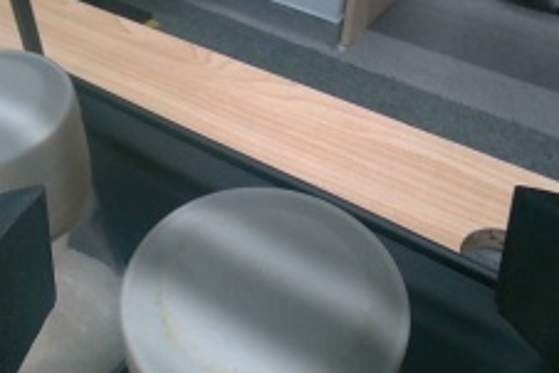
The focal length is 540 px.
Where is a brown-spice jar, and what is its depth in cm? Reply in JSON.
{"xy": [265, 324], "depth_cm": 12.2}
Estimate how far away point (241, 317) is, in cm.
12.4
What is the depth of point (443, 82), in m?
1.574
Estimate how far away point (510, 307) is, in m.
0.096
